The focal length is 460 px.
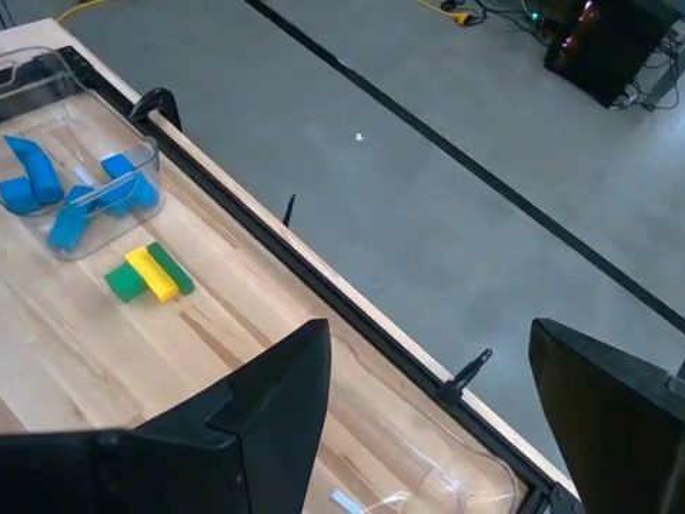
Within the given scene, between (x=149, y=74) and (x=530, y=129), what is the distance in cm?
181.4

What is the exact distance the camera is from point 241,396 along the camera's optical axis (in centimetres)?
7.0

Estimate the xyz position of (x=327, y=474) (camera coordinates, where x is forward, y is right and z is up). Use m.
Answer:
(0.504, -0.015, -0.235)

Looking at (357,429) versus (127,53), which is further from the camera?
(127,53)

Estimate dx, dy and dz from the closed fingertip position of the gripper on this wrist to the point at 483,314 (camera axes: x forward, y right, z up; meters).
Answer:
(1.549, 0.495, -0.193)

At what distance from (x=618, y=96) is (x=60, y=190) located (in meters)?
2.790

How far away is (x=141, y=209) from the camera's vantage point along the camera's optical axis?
65.4 centimetres

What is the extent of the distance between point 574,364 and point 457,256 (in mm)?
1763

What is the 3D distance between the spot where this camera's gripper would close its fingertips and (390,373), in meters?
0.484

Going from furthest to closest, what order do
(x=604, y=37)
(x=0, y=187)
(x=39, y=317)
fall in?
(x=604, y=37), (x=0, y=187), (x=39, y=317)

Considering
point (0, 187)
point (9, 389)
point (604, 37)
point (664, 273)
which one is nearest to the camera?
point (9, 389)

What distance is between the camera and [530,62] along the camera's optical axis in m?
2.632

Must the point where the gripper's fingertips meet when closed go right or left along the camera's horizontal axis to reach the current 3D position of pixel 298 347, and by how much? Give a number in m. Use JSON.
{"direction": "left", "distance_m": 0.031}

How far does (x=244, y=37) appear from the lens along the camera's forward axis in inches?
92.94

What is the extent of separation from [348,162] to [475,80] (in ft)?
3.281

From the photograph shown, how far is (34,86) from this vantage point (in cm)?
73.0

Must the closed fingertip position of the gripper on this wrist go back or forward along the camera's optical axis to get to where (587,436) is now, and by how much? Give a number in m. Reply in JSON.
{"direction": "back", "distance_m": 0.030}

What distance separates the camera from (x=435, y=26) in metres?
2.689

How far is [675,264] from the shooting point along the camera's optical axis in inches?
74.94

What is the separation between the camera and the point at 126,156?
0.701 m

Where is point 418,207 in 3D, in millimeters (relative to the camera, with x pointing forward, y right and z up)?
(1907, 322, 204)

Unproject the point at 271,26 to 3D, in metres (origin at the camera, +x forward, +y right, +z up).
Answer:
(2.443, -0.355, 1.189)

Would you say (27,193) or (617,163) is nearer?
(27,193)

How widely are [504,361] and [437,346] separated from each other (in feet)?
0.800

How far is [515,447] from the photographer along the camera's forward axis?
527 millimetres

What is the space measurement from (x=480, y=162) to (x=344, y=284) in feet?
5.523

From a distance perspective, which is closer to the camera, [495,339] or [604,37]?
[495,339]
